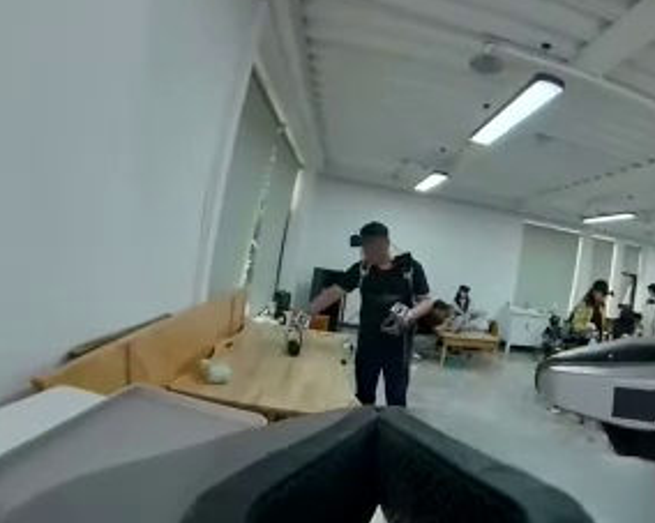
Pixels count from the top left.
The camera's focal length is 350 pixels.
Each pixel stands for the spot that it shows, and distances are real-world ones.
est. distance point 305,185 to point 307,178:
0.10 metres
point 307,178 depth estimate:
4.49 metres
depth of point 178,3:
0.96 metres
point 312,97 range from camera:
3.25 metres
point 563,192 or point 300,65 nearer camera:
point 300,65
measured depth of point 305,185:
4.49 metres
